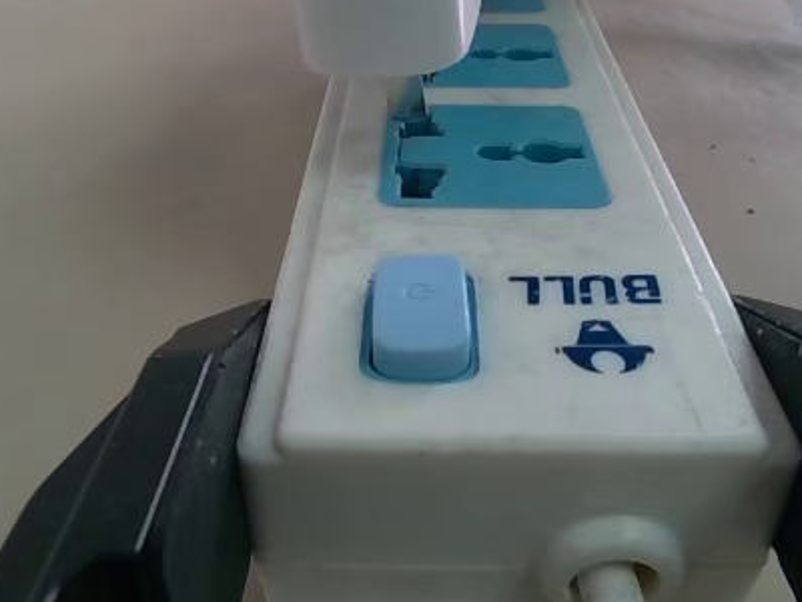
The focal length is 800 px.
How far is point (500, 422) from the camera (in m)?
0.08
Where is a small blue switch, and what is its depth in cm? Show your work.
Position in the image: (422, 312)
Endpoints: (369, 319), (472, 319)
Size in pixels = 472 - 369 = 103 px
Real size ~ 1.1 cm
Distance = focal length * real size / size in pixels = 800 * 1.1 / 103 = 8.5 cm
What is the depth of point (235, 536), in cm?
7.9
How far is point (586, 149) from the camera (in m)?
0.13
